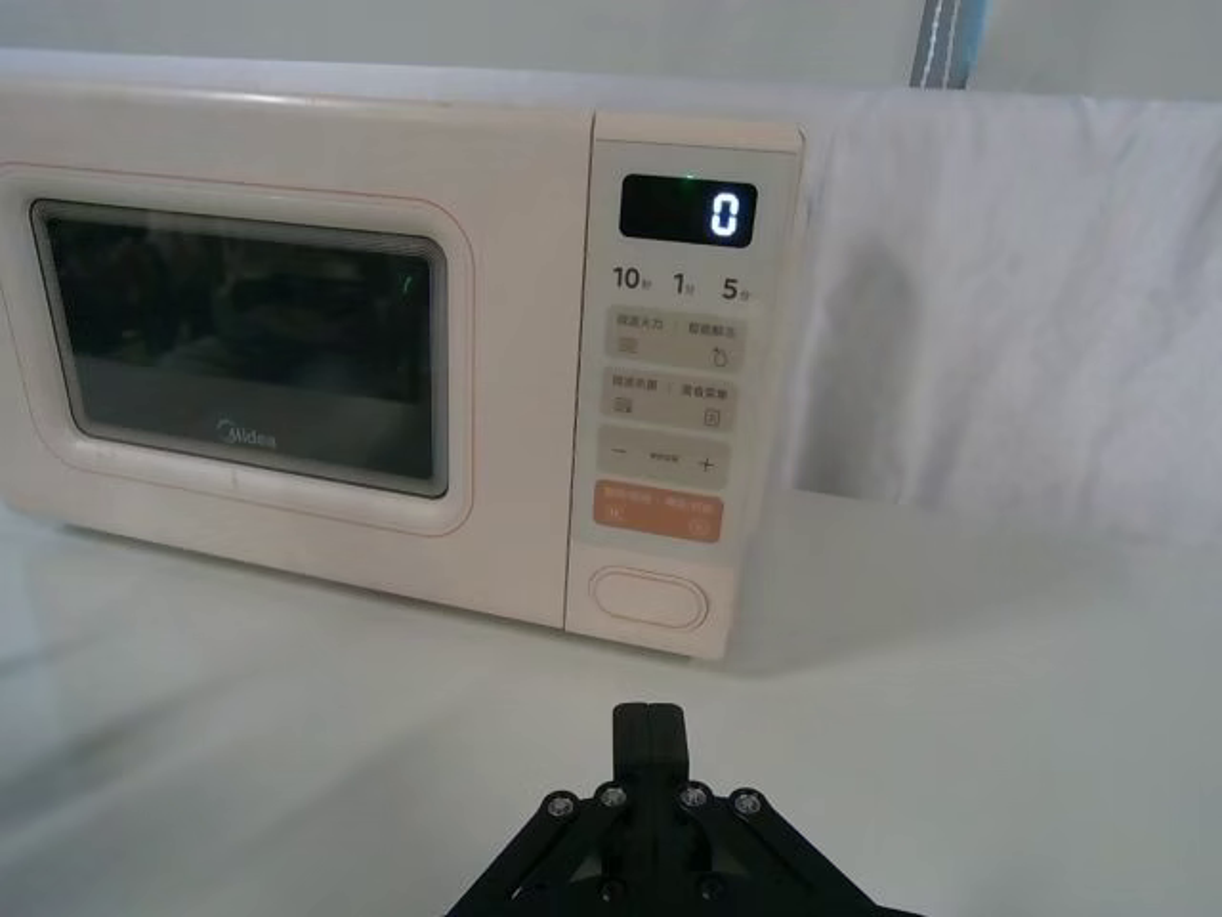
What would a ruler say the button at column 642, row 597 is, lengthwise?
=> 58 millimetres.
